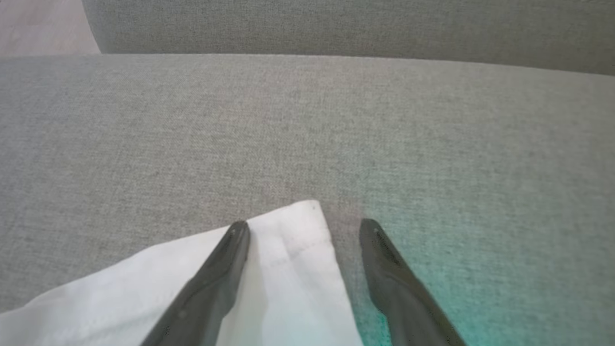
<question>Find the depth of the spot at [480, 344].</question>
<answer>approximately 3.1 inches</answer>
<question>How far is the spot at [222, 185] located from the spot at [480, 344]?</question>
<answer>approximately 3.9 inches</answer>
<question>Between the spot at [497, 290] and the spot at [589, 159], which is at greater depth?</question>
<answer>the spot at [589, 159]</answer>
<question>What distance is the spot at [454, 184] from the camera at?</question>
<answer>approximately 4.1 inches</answer>
